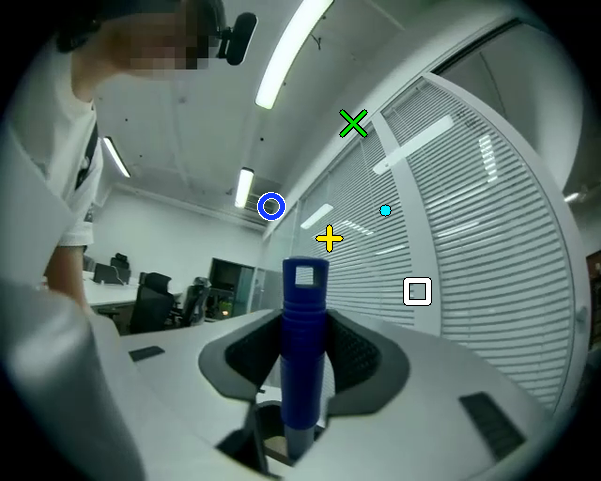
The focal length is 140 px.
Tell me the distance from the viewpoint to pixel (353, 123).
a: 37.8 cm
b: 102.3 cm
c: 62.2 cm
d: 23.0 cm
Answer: b
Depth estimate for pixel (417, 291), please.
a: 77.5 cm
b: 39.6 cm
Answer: b
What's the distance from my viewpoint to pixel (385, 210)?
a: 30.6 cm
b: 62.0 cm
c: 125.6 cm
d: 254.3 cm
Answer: b
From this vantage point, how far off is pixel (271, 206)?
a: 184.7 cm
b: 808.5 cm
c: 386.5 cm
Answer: c
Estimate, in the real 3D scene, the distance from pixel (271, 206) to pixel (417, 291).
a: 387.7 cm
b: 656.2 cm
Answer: a
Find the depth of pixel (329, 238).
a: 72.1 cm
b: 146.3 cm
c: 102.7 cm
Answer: c
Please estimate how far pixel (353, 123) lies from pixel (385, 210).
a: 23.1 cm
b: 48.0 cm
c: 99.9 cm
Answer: c
